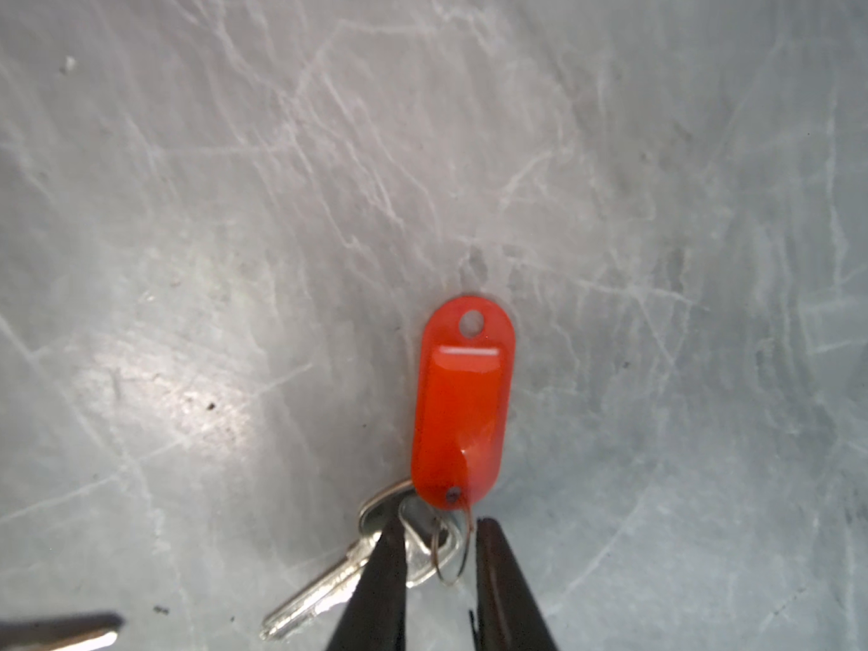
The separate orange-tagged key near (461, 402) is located 2.8 centimeters from the end effector's fingertips.
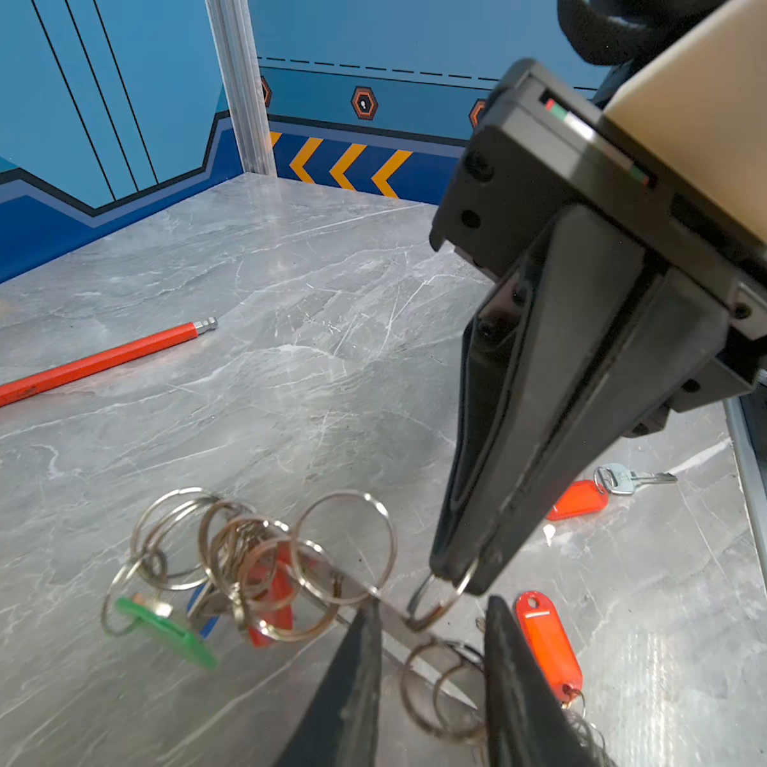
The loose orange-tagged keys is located 15.1 centimeters from the end effector's fingertips.
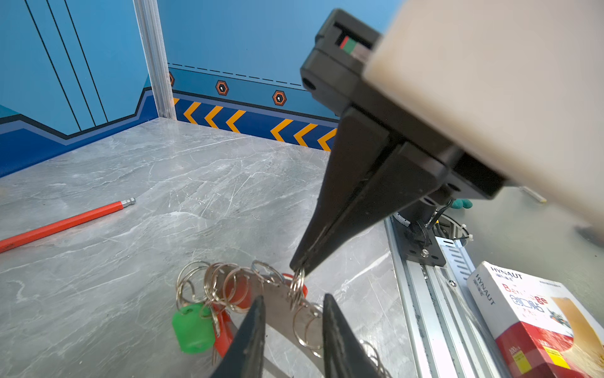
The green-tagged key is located 7.9 centimeters from the end effector's fingertips.
